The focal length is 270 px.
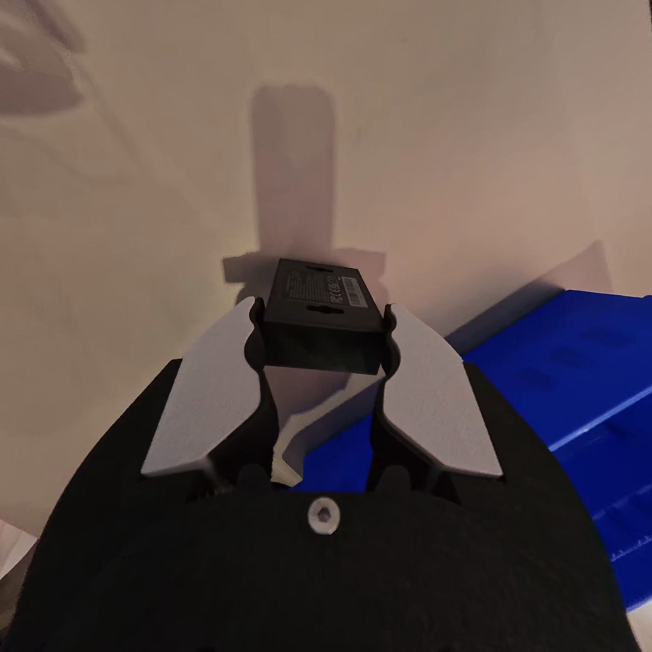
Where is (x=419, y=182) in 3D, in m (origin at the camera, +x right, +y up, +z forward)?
(0.062, 0.095, 0.181)

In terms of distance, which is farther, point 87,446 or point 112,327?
point 87,446

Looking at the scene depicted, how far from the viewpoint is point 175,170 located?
159mm

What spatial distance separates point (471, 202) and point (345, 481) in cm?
21.3

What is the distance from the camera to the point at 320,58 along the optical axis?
0.152 metres

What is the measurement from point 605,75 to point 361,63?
0.526ft

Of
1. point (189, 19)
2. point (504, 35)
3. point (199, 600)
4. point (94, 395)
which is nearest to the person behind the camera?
point (199, 600)

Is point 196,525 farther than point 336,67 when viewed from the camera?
No

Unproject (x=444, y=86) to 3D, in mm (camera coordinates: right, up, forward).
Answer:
(71, 144, 164)

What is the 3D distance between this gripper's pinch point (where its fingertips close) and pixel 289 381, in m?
0.097

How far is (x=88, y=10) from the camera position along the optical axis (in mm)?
132

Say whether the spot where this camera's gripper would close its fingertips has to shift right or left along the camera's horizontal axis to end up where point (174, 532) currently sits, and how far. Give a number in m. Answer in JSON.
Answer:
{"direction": "left", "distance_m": 0.025}

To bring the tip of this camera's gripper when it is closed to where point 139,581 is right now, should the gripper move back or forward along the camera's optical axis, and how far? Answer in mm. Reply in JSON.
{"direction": "back", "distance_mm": 102}

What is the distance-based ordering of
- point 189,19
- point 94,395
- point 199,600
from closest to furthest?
point 199,600 < point 189,19 < point 94,395

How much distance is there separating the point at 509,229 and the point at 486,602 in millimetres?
225

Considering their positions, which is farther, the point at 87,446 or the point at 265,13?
the point at 87,446

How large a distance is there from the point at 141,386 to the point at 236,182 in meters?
0.158

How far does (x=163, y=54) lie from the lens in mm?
142

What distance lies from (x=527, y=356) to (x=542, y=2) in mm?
210

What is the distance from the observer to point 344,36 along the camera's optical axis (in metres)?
0.150

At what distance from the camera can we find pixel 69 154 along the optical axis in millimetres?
150

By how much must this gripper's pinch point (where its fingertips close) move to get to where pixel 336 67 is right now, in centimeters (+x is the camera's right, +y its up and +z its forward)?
(0.7, 13.6, 1.1)

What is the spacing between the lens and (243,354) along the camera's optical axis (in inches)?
3.57

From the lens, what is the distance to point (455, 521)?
0.048 metres

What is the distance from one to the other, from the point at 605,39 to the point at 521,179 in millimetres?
86

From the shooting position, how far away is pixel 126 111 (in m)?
0.147

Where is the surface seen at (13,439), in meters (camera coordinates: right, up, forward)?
(-0.229, -0.083, 0.200)
